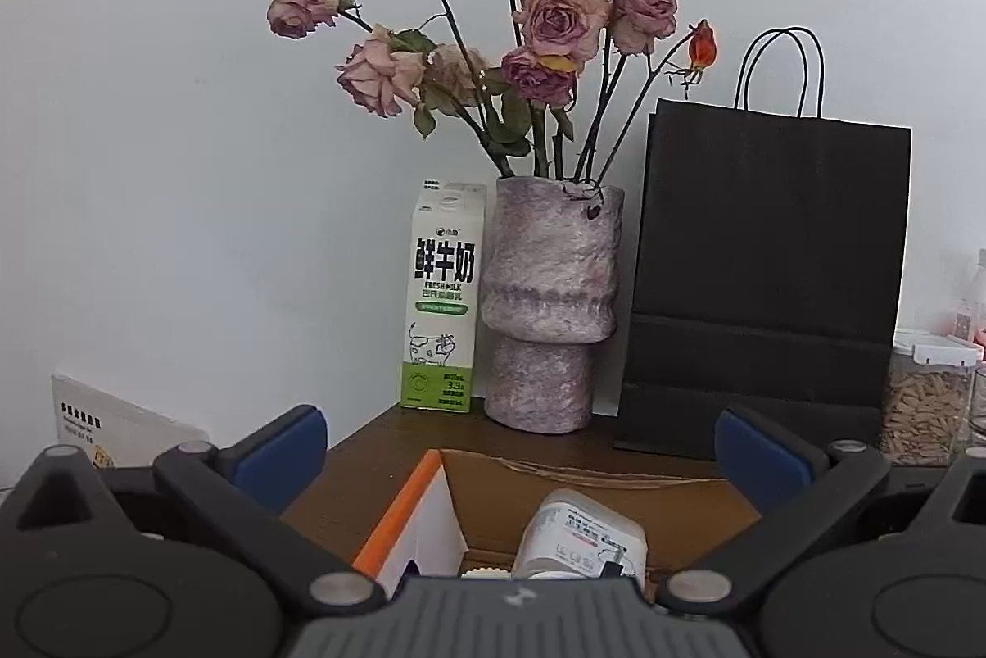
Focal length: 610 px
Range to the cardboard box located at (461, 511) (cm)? 33.9 cm
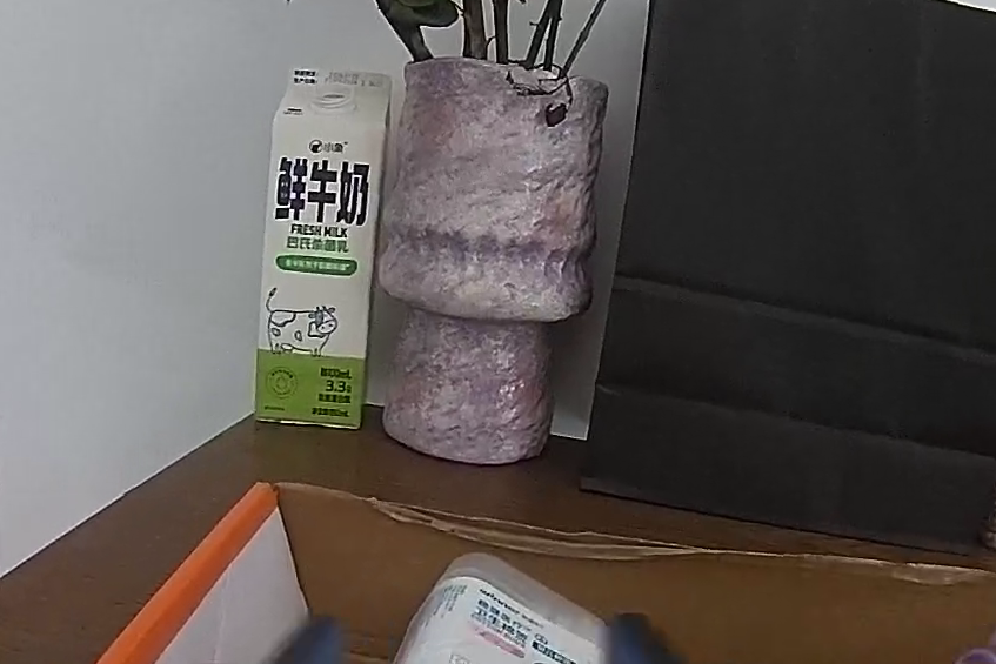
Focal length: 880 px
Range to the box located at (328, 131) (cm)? 53.1 cm
